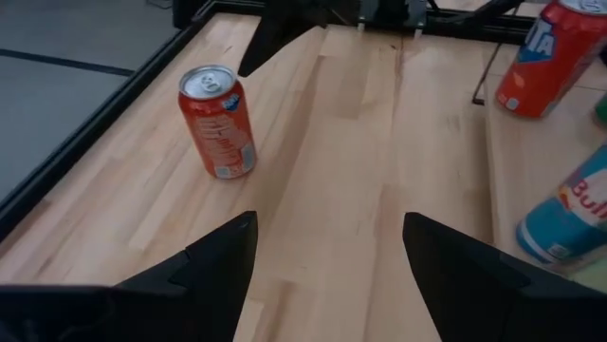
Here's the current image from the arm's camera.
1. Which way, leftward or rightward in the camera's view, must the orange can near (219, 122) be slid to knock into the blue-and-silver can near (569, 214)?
Rightward
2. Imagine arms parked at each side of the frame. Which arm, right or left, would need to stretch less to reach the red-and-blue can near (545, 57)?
Right
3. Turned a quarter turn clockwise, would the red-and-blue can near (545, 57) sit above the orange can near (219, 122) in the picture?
No
